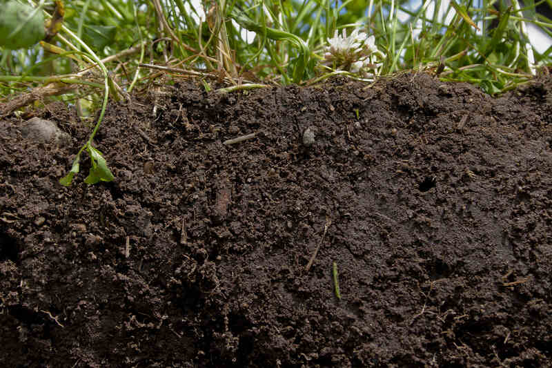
Q1. Let me know the length of the wood fragment in soil located at (319,244). Round it.
A1. The overall length of the wood fragment in soil located at (319,244) works out to 2 centimeters.

Q2. What's the minimum gripper opening that fits around the white clover flower located at (352,52)? Round it.
A2. The white clover flower located at (352,52) is roughly 2 centimeters across.

Q3. Roughly how far is the wood fragment in soil located at (319,244) from the white clover flower located at (352,52) in the actual scene? Round it.
A3. The estimated distance from the white clover flower located at (352,52) to the wood fragment in soil located at (319,244) is 7 centimeters.

Q4. Could you figure out which of the wood fragment in soil located at (319,244) and the white clover flower located at (352,52) is farther away?
A4. Comparing how far the wood fragment in soil located at (319,244) and the white clover flower located at (352,52) are from the camera, the farther is the white clover flower.

